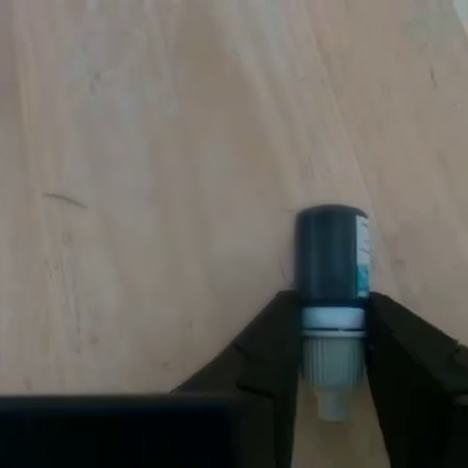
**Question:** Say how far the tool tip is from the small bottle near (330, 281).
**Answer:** 17 millimetres.

